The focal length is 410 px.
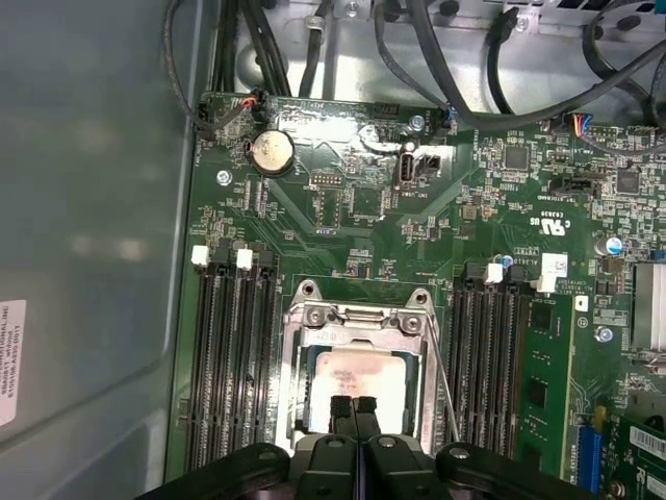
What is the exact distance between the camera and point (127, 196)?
0.149 metres

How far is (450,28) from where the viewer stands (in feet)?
0.740

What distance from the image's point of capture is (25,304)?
0.334 ft

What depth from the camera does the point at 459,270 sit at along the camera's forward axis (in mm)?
205

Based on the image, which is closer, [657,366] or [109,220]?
[109,220]

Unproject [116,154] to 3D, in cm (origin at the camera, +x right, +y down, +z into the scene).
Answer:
(-7.2, -3.4, 13.8)

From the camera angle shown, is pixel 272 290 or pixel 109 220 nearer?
pixel 109 220

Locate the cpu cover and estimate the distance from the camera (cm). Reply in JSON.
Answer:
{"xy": [354, 318], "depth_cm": 19.7}

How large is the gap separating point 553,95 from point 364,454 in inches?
8.31

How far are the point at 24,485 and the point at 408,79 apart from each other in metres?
0.222

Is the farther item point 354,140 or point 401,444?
point 354,140

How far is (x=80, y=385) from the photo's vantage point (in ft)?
0.424

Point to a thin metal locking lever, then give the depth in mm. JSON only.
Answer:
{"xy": [445, 386], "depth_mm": 200}

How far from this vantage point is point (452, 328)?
0.202m

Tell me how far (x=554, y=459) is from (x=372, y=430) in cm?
9.8

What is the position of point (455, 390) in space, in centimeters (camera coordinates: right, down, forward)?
(6.1, 6.6, 20.0)

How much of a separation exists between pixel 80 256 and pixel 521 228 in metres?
0.191

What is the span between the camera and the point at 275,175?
20.5 centimetres

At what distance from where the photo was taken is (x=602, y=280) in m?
0.204
